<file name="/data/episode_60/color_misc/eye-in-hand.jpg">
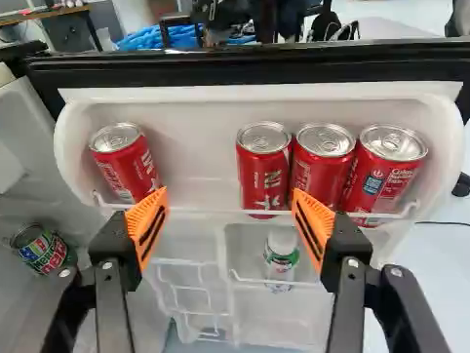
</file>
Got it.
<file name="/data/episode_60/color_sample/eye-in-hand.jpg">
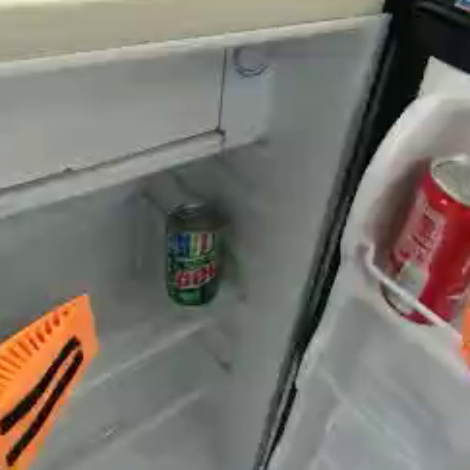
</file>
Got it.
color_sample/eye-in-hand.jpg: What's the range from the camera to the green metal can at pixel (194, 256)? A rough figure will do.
The depth is 51 cm.

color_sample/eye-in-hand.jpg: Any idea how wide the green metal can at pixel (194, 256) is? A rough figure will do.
About 6 cm.

